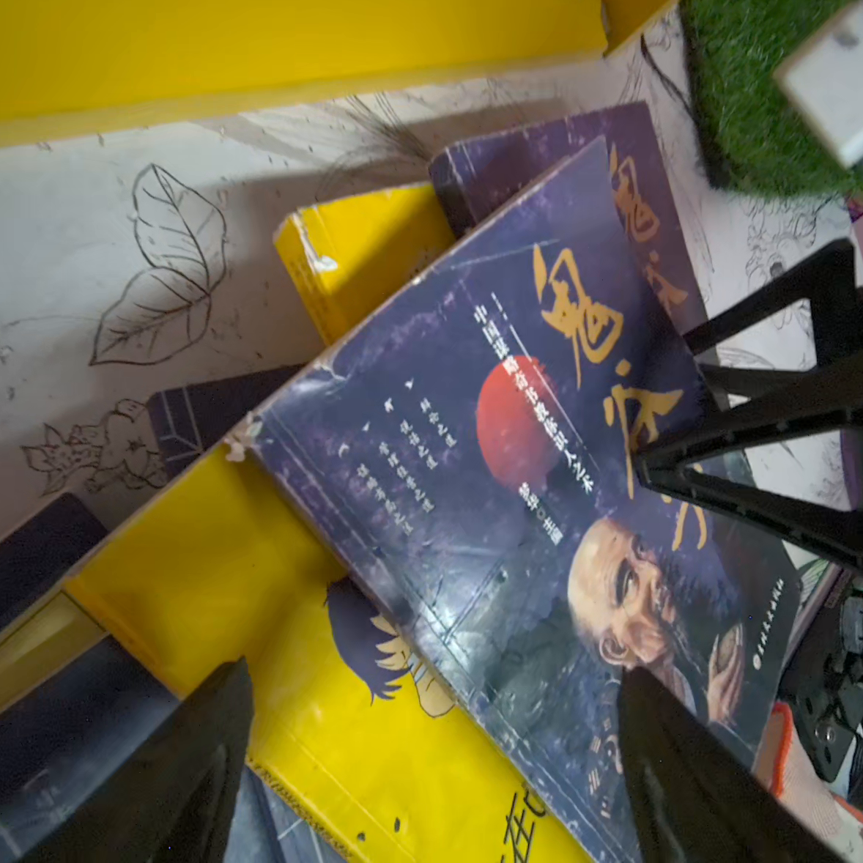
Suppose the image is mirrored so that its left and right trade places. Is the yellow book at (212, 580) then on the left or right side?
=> Right
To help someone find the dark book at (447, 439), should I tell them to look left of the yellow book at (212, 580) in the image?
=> No
